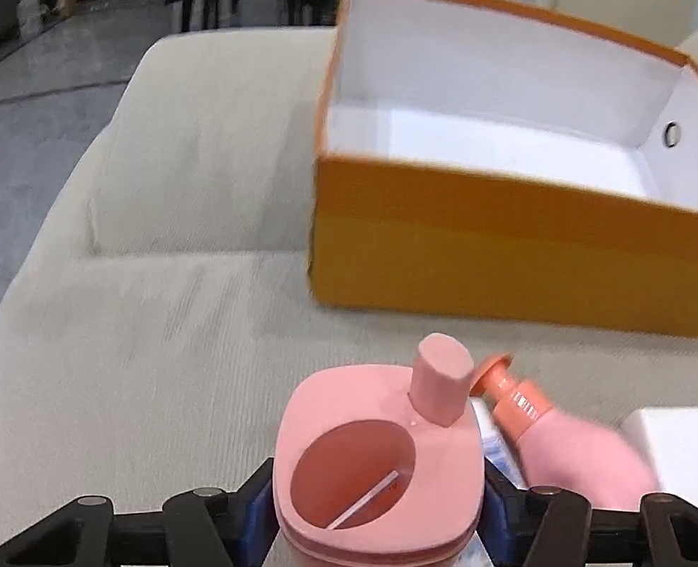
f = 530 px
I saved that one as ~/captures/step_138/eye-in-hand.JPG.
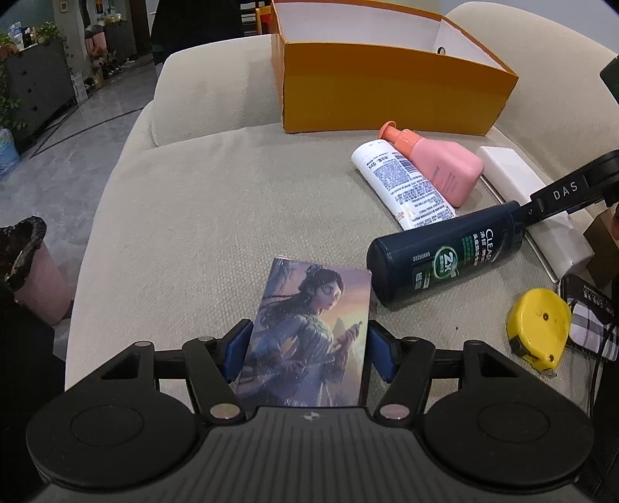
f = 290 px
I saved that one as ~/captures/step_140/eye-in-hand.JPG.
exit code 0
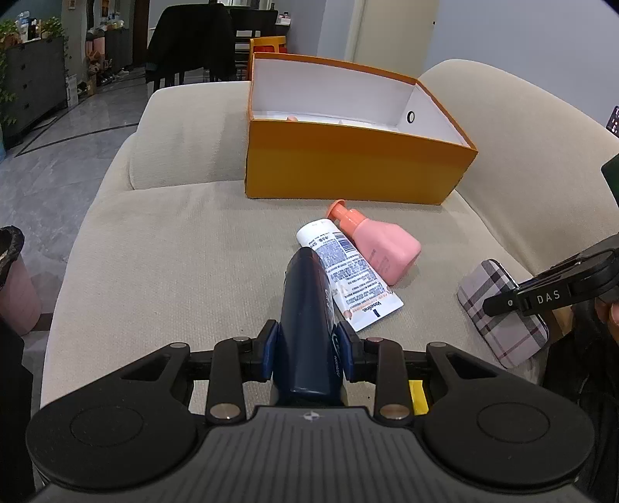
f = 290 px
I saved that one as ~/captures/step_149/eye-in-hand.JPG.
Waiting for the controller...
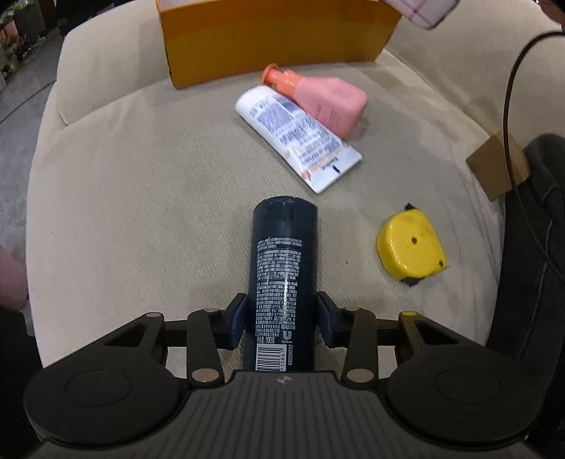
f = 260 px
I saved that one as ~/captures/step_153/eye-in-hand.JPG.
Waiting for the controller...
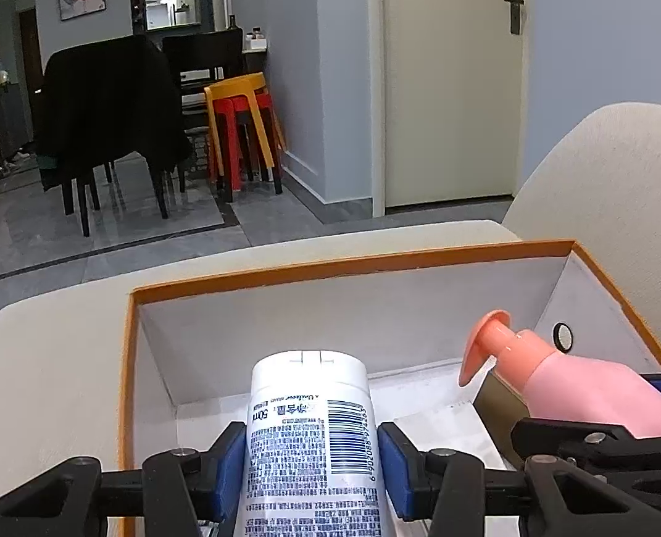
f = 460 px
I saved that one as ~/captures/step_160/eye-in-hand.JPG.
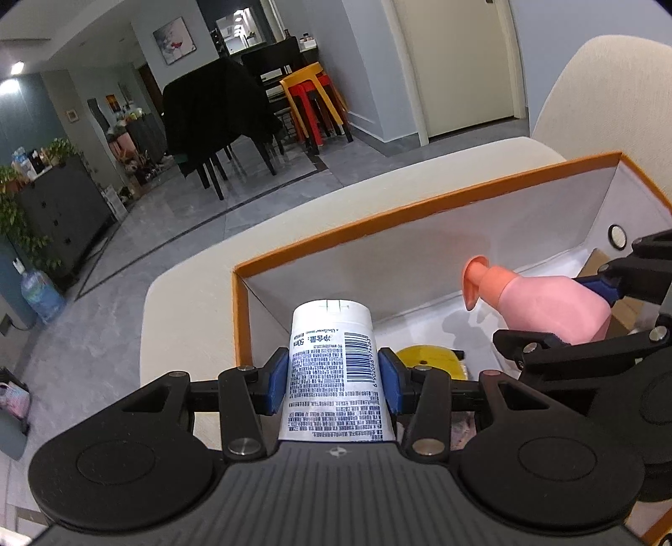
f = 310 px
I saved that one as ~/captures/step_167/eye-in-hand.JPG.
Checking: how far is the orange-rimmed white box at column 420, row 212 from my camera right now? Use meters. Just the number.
0.168
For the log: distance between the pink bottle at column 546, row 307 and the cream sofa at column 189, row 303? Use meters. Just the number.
0.330
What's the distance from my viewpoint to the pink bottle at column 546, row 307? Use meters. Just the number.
0.124
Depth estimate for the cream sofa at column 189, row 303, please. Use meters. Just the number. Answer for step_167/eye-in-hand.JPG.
0.322
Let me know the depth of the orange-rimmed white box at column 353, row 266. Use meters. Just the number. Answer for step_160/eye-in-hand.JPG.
0.265
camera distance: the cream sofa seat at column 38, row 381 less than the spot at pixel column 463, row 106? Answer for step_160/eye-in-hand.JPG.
Yes
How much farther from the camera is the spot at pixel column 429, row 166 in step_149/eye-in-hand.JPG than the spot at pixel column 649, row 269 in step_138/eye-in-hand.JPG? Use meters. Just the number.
0.071
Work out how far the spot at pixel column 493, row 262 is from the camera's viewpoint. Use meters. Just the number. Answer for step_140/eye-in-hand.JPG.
0.182
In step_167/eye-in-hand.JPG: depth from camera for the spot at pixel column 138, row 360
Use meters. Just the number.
1.026
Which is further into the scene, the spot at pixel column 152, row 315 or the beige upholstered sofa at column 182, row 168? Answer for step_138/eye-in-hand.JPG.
beige upholstered sofa at column 182, row 168
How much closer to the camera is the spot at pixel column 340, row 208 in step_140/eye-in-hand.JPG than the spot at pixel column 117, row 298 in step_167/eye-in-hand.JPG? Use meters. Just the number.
1.237
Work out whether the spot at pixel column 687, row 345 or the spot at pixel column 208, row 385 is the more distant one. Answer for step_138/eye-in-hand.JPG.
spot at pixel column 687, row 345
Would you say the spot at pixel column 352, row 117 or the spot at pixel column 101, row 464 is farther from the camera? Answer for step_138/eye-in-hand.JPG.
spot at pixel column 352, row 117
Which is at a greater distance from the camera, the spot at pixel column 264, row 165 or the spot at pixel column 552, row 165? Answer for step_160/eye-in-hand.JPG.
spot at pixel column 264, row 165
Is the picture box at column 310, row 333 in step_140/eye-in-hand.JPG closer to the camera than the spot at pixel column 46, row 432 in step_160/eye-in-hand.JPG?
Yes
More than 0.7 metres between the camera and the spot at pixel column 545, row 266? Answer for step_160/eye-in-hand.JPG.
No
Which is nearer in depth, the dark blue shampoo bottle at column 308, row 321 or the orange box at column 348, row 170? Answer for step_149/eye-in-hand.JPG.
dark blue shampoo bottle
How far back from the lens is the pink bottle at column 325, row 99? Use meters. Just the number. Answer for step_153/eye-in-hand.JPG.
0.184
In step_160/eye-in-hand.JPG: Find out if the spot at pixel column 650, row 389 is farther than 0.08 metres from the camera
Yes
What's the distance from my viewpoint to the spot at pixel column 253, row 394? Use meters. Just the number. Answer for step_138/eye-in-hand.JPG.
0.268
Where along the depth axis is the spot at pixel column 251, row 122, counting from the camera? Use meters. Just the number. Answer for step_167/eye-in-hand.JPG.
1.595
